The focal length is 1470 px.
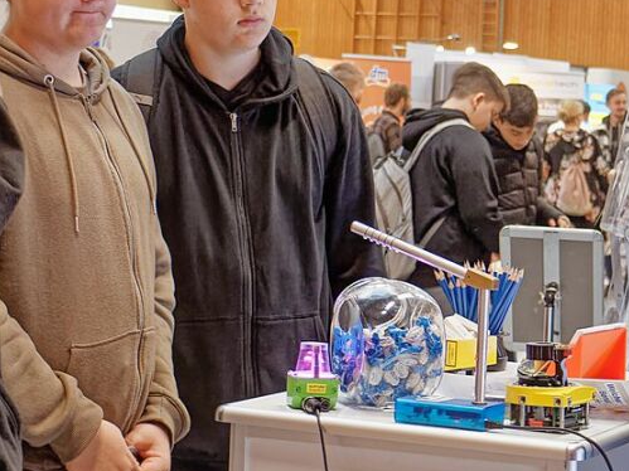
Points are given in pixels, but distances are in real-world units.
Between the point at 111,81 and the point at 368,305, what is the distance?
22.2 inches

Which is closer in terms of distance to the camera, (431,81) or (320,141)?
(320,141)

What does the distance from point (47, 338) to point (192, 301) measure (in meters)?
0.43

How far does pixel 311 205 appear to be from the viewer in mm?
2717

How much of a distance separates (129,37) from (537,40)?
42.5ft

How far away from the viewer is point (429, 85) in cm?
1183

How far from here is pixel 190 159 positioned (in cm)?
262

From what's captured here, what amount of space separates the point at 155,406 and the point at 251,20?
711 mm

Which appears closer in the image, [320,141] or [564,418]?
[564,418]

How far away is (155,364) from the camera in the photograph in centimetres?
237

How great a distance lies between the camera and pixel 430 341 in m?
2.45

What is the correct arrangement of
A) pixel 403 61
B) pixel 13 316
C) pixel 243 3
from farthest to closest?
pixel 403 61 → pixel 243 3 → pixel 13 316

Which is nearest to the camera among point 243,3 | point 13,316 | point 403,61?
point 13,316

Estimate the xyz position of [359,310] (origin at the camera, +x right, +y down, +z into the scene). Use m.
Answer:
(0.08, 0.12, 2.46)

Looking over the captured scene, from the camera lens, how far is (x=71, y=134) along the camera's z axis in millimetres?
2260

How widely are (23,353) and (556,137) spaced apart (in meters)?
8.74

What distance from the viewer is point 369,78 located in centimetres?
1167

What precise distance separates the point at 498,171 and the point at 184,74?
4.64 m

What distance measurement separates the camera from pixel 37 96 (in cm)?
224

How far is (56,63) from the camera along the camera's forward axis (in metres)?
2.28

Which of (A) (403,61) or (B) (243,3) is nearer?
(B) (243,3)

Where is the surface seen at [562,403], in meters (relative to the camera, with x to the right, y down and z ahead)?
(0.38, 0.26, 2.27)

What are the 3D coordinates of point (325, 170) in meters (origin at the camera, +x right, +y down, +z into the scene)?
(0.02, -0.12, 2.79)
